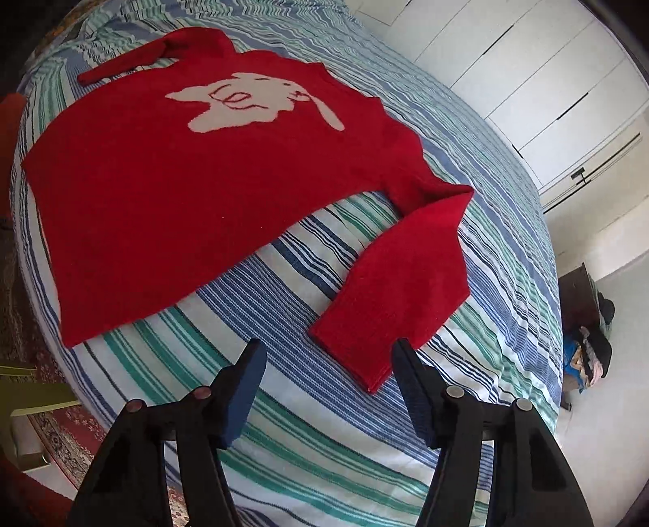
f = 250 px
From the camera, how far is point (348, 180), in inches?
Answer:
Around 8.6 inches
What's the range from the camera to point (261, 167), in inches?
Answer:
Around 7.0 inches
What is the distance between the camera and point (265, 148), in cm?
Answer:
Around 19.1 centimetres
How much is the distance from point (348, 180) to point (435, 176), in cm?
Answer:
Around 16.2 centimetres
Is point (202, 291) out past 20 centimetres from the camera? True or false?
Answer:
False
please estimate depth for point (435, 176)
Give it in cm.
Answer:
Around 30.2 centimetres
